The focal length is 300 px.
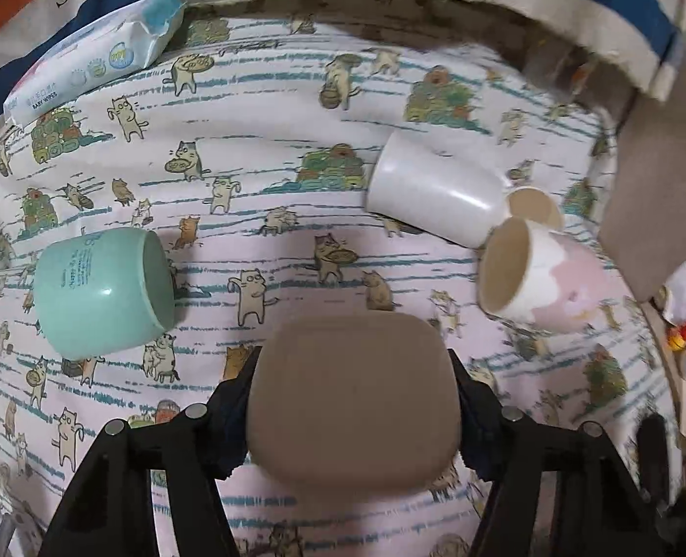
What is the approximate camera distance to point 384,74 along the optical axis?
0.215 metres

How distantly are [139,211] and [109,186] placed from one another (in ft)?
0.163

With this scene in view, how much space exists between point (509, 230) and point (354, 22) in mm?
274

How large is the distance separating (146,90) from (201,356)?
0.227 meters

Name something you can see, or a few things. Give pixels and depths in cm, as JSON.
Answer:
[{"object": "white cup", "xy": [431, 195], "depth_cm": 23.9}, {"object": "mint green cup", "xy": [101, 290], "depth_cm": 13.6}, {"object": "pink-and-white cup", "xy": [534, 280], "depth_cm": 17.6}, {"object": "cat-print cloth", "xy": [265, 95], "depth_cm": 21.5}, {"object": "brown cup", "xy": [355, 400], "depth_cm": 8.0}]

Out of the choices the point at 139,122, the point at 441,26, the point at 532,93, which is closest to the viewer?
the point at 139,122

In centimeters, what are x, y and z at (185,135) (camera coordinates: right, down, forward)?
(-14.7, -13.1, 22.8)

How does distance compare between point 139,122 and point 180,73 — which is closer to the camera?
point 180,73

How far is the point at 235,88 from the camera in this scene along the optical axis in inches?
8.01

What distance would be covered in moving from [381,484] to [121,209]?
363 mm

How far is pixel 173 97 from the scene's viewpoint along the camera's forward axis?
0.629 ft

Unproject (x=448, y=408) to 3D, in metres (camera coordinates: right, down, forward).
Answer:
(0.031, 0.038, 0.078)

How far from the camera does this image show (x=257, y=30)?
8.79 inches

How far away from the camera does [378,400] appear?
81 millimetres

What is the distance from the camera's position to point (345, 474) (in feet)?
0.230

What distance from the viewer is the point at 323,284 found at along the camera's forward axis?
0.798 feet

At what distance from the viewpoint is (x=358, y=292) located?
0.243 metres

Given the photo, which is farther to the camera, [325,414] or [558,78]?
[558,78]
